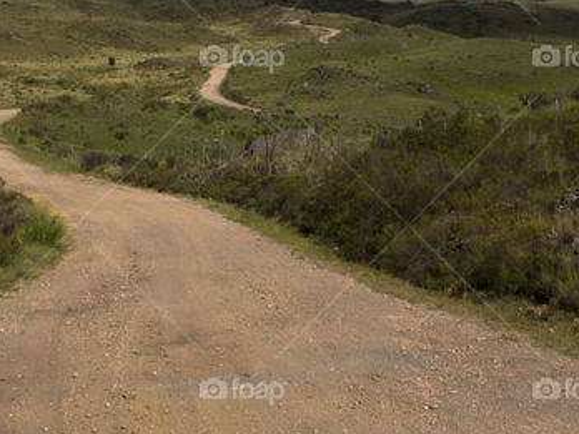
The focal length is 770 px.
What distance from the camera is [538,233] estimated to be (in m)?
11.7

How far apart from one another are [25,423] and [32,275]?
272 inches

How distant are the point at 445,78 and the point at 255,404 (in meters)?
63.5

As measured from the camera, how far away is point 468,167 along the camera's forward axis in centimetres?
1513

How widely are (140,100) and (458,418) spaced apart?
59.0 metres

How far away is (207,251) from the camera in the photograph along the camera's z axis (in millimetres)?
15097

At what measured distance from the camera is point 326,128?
40.3 metres

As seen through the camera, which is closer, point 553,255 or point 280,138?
point 553,255

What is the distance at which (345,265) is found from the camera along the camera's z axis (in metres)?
14.3

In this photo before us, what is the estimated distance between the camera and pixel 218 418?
667cm

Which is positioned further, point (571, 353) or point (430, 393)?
point (571, 353)

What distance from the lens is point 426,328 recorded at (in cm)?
990

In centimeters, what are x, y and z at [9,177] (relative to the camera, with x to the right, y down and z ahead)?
(-1123, -158, 2983)

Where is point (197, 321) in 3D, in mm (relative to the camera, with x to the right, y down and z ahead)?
(-1201, 1290, 9989)

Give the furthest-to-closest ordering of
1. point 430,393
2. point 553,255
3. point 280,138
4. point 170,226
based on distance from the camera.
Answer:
point 280,138, point 170,226, point 553,255, point 430,393

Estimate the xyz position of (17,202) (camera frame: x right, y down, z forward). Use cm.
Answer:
(-726, -40, 1997)

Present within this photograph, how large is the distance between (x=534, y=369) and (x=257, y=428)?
3.22 m

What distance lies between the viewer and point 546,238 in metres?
11.5

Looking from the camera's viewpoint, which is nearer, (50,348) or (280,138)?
(50,348)

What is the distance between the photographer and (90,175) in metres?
31.9

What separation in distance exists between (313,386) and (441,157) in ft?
30.6

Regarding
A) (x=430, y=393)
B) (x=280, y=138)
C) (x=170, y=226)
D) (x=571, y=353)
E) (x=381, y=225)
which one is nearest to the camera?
(x=430, y=393)

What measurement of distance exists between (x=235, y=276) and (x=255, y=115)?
3963 cm
